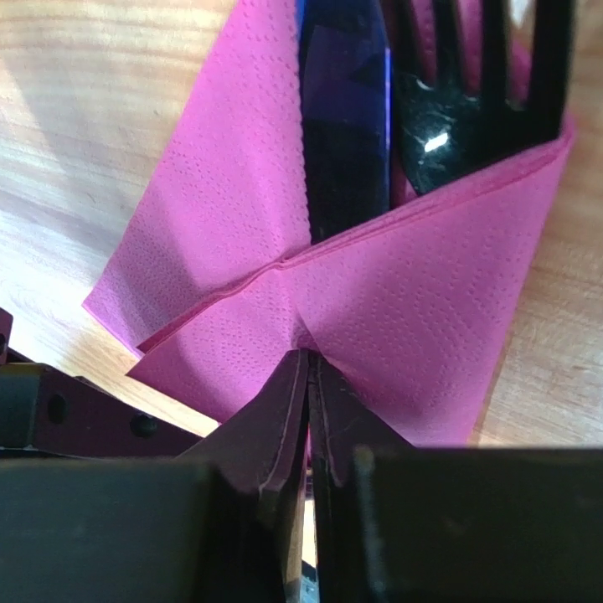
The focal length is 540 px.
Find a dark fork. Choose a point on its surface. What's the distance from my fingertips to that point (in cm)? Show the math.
Where the fingertips would meet: pixel (308, 362), depth ≈ 14.9 cm
Dark fork: pixel (461, 131), depth ≈ 7.8 cm
Forward = object depth − fingertip depth = 7.8 − 14.9 = -7.1 cm
Right of the fingertips ≈ 2.2 cm
Down from the fingertips ≈ -4.2 cm
Distance = √(forward² + right² + down²) = √((-7.1)² + 2.2² + (-4.2)²) = 8.5 cm
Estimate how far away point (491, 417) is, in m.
0.126
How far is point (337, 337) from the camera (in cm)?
12.2
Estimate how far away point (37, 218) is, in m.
0.210
